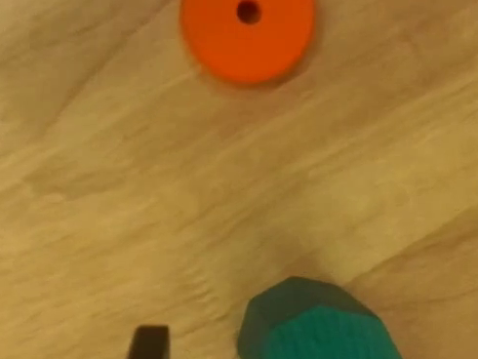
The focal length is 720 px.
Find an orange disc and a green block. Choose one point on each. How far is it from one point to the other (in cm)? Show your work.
Orange disc: at (246, 5), depth ≈ 19.6 cm
Green block: at (320, 356), depth ≈ 18.1 cm
Gap across the image ≈ 9.6 cm
Depth gap = 19.6 − 18.1 = 1.5 cm
Straight-line distance = √(gap across the image² + depth gap²) = √(9.6² + 1.5²) = 9.7 cm
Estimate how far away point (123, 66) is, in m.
0.202
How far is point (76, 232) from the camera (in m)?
0.208
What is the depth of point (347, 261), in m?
0.218
